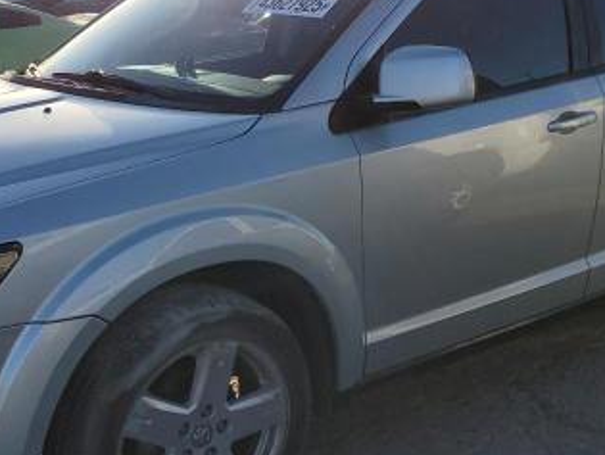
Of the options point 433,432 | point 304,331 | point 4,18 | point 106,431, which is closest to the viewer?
point 106,431

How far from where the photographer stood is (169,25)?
371 cm

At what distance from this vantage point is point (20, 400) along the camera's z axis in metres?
2.41

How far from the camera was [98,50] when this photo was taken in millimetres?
3772

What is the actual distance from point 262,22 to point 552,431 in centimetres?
171

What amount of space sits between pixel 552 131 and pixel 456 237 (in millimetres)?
546

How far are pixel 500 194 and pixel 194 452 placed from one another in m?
1.31

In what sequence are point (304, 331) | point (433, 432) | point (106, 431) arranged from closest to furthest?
point (106, 431) < point (304, 331) < point (433, 432)

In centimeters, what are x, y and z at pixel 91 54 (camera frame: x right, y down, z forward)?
(-77, -63, 377)

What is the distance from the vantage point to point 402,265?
3.17 m

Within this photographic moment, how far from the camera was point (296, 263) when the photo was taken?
287cm

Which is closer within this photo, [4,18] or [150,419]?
[150,419]

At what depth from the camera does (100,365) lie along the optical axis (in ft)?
8.33

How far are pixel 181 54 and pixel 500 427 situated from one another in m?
1.69

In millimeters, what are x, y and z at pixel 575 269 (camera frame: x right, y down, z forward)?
(971, 151, 3774)

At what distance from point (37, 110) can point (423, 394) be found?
178cm

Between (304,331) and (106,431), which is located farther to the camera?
(304,331)

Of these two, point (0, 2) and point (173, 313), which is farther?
point (0, 2)

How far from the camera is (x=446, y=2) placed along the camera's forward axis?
11.0 feet

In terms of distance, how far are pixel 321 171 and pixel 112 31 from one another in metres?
1.36

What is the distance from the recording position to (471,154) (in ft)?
10.8

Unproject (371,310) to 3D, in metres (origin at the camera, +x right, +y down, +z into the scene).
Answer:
(0.21, 0.25, 3.13)

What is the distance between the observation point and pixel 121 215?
2545 millimetres
